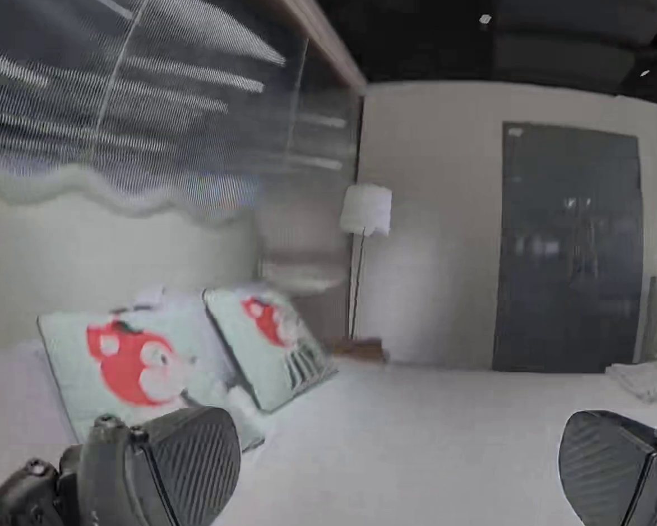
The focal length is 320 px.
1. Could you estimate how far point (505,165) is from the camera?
2463 mm
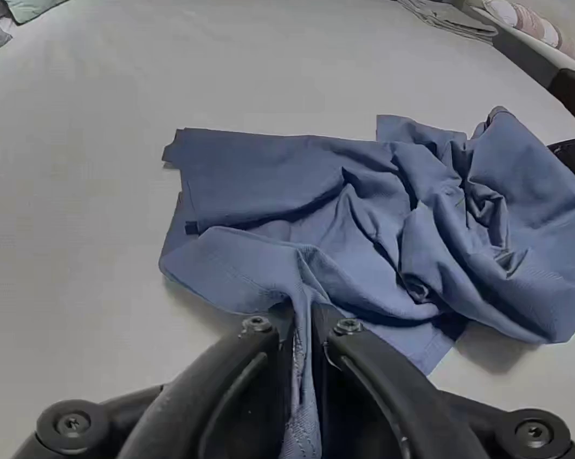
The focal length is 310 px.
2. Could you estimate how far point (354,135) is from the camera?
309 mm
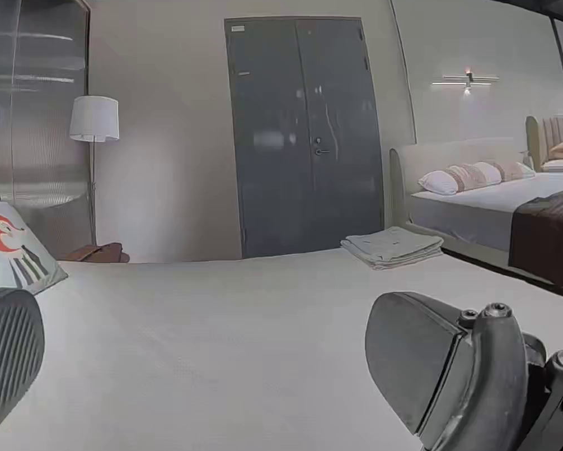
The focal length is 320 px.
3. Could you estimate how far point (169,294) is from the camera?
965 mm
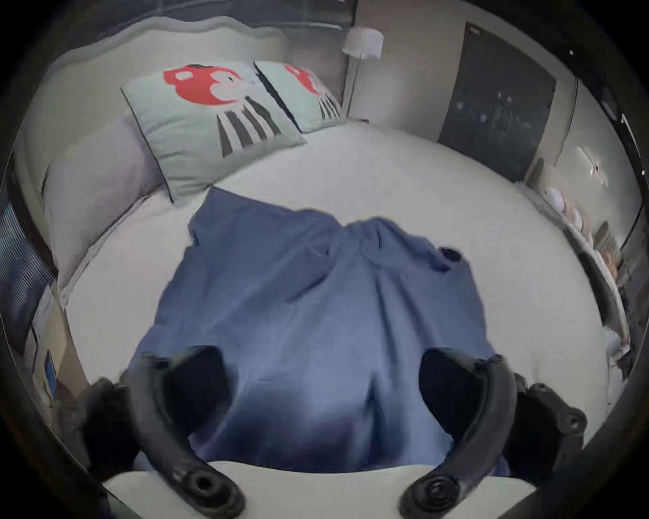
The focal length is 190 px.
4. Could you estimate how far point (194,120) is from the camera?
251 mm
